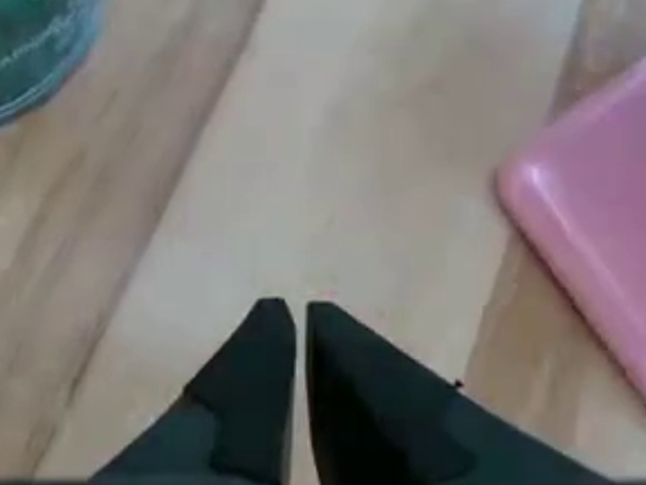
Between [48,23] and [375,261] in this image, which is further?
[375,261]

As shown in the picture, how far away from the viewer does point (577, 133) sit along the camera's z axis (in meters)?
0.165

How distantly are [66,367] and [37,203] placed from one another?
0.031 metres

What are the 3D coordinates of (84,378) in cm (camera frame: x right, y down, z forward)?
(-4.4, 2.5, 12.9)

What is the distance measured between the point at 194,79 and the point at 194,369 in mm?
59

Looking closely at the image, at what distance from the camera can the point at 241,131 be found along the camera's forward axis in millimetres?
147

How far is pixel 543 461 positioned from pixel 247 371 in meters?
0.031

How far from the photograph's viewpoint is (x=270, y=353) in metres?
0.085

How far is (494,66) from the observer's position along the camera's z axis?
6.57 inches

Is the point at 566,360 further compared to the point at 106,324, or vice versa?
the point at 566,360

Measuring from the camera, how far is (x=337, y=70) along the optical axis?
0.156m

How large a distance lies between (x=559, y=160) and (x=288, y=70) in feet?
0.201

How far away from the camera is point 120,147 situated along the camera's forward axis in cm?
14.0

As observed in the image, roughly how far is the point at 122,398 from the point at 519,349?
8.0 centimetres

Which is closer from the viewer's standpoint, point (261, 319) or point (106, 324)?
point (261, 319)

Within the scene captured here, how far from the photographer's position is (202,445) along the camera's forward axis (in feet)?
0.210

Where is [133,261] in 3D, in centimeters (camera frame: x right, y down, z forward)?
(-3.6, 0.4, 13.5)

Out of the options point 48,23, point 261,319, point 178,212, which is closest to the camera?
point 261,319

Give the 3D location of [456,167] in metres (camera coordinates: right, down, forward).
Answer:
(0.028, -0.016, 0.159)

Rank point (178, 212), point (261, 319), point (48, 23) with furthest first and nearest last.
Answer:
point (178, 212), point (48, 23), point (261, 319)

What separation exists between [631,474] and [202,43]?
0.123 metres

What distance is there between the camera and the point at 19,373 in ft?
0.412

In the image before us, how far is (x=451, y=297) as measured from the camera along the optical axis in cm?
15.2
